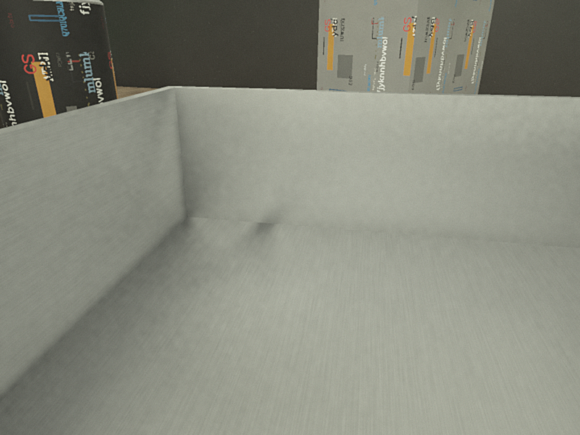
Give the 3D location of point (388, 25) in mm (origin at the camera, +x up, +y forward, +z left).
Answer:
(105, 229, -54)

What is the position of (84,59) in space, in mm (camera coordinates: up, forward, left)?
(88, 232, 114)

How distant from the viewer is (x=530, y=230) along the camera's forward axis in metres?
0.21

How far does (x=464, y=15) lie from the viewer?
0.839 ft

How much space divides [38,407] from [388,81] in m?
0.22

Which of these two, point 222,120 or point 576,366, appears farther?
point 222,120

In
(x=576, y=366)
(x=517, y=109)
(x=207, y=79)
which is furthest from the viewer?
(x=207, y=79)

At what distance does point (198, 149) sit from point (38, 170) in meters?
0.10

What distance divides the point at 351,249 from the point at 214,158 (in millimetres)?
89

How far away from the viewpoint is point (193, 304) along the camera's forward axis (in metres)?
0.17

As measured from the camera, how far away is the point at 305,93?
20.7cm

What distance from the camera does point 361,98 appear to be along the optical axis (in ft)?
0.67

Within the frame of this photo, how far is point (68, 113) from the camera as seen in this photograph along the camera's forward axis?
0.15 metres

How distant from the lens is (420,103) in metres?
0.20

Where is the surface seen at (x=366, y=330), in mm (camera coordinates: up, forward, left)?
(-41, 152, -28)

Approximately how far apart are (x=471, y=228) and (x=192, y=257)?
0.472 feet

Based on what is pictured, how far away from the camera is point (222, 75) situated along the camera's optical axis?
2.586 ft

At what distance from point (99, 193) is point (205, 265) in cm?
5.7

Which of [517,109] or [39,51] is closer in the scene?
[517,109]

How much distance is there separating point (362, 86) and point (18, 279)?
20.2 centimetres

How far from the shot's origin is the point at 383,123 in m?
0.21

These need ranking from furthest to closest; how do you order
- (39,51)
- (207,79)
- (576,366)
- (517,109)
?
(207,79) → (39,51) → (517,109) → (576,366)

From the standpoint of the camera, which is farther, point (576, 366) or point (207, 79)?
point (207, 79)
